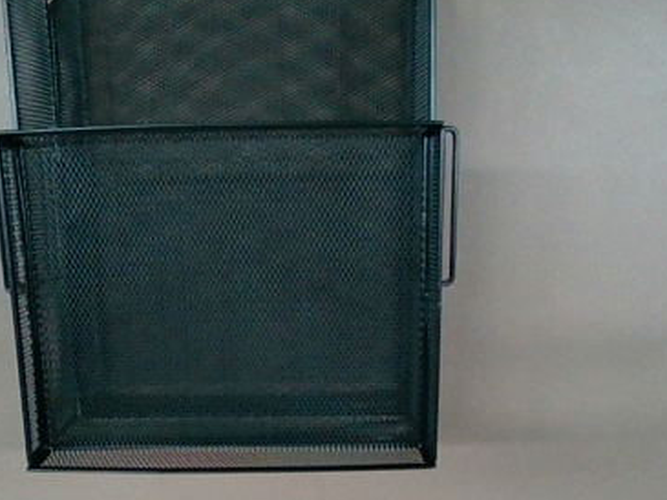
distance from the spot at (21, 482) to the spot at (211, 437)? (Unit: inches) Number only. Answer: 8.9
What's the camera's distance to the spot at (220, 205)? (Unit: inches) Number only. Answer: 20.7
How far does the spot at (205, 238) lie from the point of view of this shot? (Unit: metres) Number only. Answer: 0.533
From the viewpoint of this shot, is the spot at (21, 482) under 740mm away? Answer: yes
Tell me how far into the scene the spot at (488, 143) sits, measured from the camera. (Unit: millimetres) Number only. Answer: 551
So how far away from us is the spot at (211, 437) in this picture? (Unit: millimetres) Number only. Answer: 445
